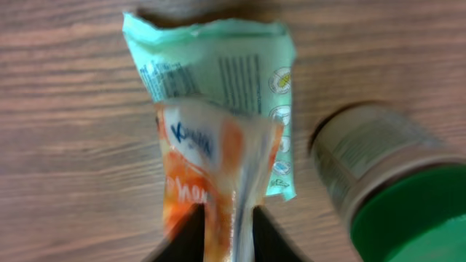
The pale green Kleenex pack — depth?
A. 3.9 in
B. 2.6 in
A

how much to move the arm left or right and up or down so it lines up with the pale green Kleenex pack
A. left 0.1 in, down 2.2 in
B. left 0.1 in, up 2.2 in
B

